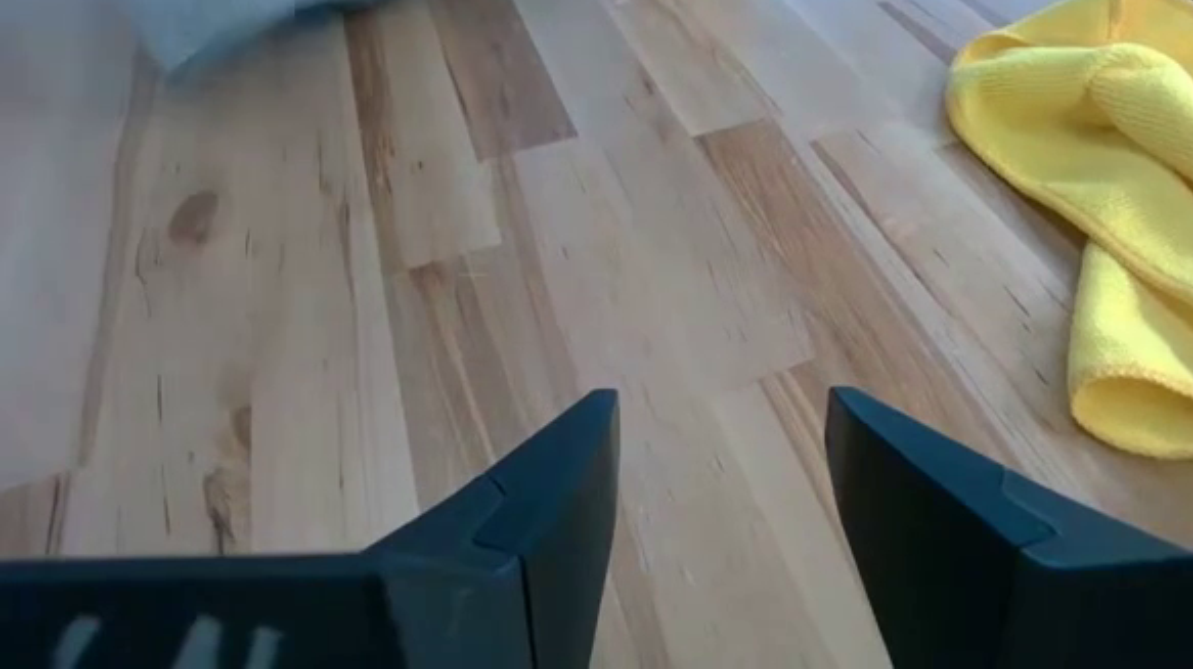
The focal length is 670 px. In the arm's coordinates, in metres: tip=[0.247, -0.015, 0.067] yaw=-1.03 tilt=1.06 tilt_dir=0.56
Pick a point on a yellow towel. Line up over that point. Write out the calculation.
Yellow towel: at (1130, 107)
Going straight down, the gripper lands at: (716, 576)
Error right in the picture ≈ 0.164 m
Error up in the picture ≈ 0.160 m
Picture right, in the arm's axes = (cos(yaw), sin(yaw)) = (cos(-1.03), sin(-1.03)) = (0.515, -0.857)
Picture up, in the arm's axes = (-sin(yaw), cos(yaw)) = (0.857, 0.515)
Move = error right × picture right + error up × picture up = 0.164 × (0.515, -0.857) + 0.160 × (0.857, 0.515) = (0.222, -0.058) m
Target = tip + move = (0.247, -0.015) + (0.222, -0.058) = (0.469, -0.073) m
Distance to move = √(0.222² + (-0.058)²) = 0.229 m
Lined up already (within 0.02 m)? 0.229 ≥ 0.02, so no
